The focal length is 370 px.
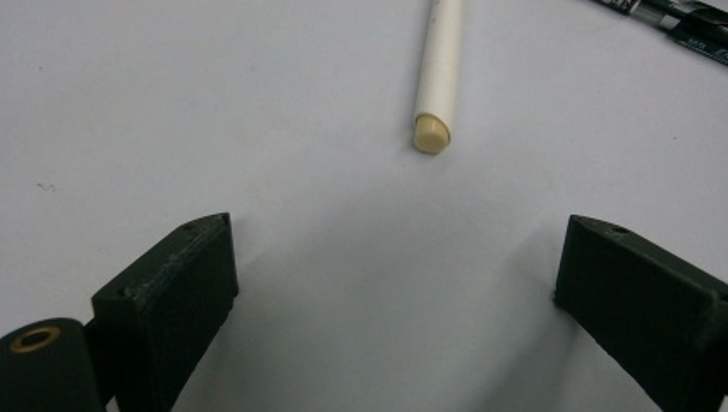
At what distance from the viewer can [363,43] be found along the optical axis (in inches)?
5.66

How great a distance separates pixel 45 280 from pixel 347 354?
8.3 centimetres

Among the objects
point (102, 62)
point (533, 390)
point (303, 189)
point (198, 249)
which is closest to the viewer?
point (198, 249)

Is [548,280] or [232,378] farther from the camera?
[548,280]

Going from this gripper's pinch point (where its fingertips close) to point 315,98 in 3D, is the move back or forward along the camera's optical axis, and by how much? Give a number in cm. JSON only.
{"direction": "forward", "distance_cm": 1.8}

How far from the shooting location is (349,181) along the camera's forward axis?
11.8cm

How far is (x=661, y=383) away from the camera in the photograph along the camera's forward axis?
0.212 feet

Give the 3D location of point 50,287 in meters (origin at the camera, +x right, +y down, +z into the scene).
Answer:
(-0.081, 0.021, 0.096)

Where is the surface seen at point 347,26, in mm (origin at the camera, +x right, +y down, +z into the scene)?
(-7, -72, 148)

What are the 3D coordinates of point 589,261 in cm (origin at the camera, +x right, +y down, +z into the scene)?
(4.9, 1.2, 8.0)

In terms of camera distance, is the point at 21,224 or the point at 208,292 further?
the point at 21,224

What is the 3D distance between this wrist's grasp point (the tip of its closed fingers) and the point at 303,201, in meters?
0.030

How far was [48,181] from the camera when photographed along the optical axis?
0.383ft

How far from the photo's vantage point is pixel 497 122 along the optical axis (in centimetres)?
12.9

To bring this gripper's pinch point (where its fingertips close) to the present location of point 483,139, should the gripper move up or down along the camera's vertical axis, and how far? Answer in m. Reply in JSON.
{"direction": "up", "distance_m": 0.030}

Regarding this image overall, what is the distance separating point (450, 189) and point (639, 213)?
52mm

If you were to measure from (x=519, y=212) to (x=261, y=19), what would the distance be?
12.2 cm

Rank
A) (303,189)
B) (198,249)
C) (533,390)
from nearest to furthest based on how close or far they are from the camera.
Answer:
(198,249), (533,390), (303,189)

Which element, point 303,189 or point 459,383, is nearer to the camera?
point 459,383

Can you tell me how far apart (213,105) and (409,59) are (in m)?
0.073

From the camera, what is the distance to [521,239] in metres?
0.111

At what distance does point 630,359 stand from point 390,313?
53mm

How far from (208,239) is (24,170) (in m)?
0.089

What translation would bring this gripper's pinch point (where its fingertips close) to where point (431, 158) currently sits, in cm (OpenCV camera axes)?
(1.3, -2.3, 0.9)

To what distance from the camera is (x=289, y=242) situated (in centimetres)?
10.9

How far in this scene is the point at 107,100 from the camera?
0.131 metres

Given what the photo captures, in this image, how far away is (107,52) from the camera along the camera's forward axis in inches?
5.54
